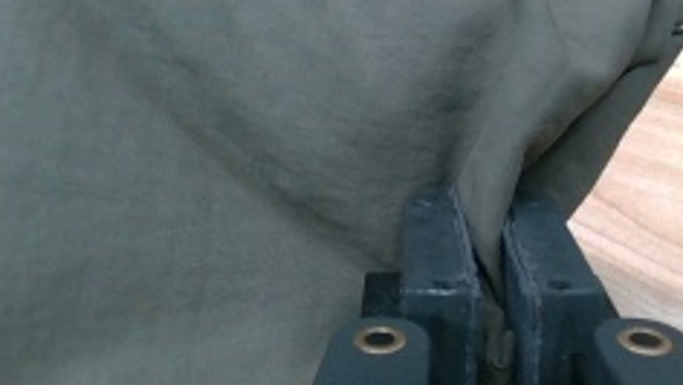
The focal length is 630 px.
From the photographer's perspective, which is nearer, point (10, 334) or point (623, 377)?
point (623, 377)

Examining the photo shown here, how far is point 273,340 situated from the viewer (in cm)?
10.5

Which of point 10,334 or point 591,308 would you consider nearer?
point 591,308

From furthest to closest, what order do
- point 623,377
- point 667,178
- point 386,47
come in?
point 667,178, point 386,47, point 623,377

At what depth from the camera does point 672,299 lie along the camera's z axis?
174mm

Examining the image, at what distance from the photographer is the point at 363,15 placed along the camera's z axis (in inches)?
4.07

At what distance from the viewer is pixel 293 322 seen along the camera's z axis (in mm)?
107

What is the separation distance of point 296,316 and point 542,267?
0.045 metres

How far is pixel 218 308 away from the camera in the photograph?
107 millimetres

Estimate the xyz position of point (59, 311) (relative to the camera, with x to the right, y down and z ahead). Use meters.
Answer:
(-0.043, 0.018, 0.102)

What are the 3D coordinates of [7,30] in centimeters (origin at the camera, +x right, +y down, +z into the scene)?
(-5.4, -2.7, 11.0)

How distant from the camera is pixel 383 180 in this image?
0.105 m

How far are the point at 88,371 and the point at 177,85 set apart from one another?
0.159ft

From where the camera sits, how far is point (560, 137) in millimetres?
107

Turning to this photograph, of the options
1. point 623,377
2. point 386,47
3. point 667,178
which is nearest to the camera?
point 623,377

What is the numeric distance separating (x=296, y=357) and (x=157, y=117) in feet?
0.159

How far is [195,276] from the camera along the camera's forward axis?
0.355 ft

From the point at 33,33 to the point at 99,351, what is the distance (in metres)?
0.054

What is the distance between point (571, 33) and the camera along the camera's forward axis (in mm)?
99

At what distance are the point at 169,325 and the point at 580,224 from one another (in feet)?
0.445

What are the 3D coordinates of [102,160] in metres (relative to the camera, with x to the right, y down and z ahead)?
(-0.039, -0.005, 0.110)

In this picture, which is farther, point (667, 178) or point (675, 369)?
point (667, 178)

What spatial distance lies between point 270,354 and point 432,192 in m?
0.038
